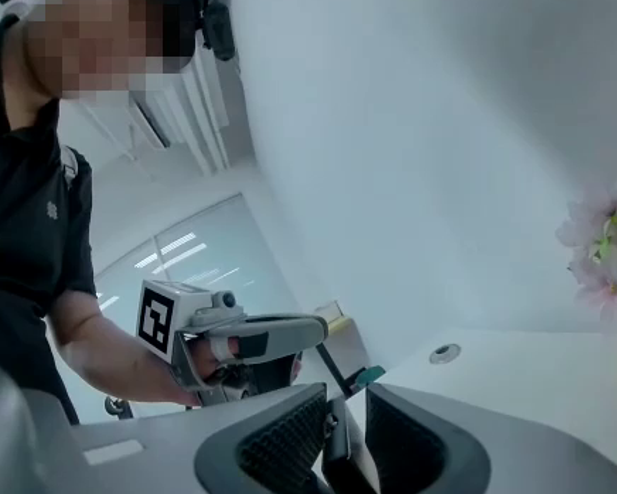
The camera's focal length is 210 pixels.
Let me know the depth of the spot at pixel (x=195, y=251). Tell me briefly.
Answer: The spot at pixel (x=195, y=251) is at a depth of 86.2 in.
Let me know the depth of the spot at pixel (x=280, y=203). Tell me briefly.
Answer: The spot at pixel (x=280, y=203) is at a depth of 80.6 in.
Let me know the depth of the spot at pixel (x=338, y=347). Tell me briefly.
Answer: The spot at pixel (x=338, y=347) is at a depth of 66.5 in.
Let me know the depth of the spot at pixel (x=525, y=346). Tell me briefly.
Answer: The spot at pixel (x=525, y=346) is at a depth of 7.8 in.
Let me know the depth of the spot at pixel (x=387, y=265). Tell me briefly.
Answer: The spot at pixel (x=387, y=265) is at a depth of 26.8 in.
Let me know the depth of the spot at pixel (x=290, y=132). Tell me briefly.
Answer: The spot at pixel (x=290, y=132) is at a depth of 40.2 in.
